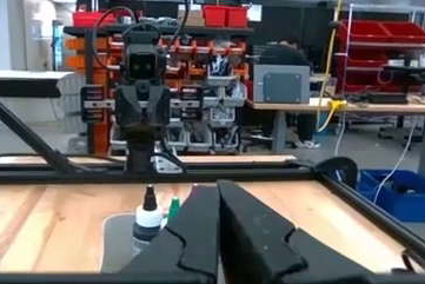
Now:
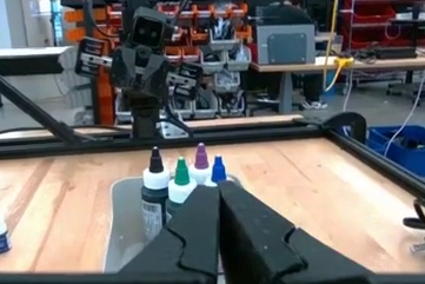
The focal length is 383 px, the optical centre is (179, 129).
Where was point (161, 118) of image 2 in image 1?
[156, 152]
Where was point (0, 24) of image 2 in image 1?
[1, 45]
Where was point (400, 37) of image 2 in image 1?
[392, 82]
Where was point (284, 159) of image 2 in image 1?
[276, 200]
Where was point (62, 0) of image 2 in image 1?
[65, 28]
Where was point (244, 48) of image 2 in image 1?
[240, 85]
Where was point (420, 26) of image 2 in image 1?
[412, 73]
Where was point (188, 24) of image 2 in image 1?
[187, 58]
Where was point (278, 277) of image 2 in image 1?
on the gripper
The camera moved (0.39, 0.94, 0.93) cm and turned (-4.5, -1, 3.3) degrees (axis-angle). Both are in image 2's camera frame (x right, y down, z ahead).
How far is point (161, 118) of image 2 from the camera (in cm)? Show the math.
In image 1: (156, 152)
Lens distortion: small
Corrected for the turn = (156, 152) rotated by (4.5, 1, -3.3) degrees = (163, 123)
Parallax in y = 123 - 118 = 5 px, too small to triangulate
Depth by eye ~ 76.0 cm
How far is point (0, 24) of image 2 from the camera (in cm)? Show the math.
In image 1: (1, 45)
Lens distortion: small
Corrected for the turn = (1, 45) rotated by (4.5, 1, -3.3) degrees = (0, 24)
Parallax in x = 0 - 0 = 0 px, too small to triangulate
Depth by eye ~ 452.0 cm
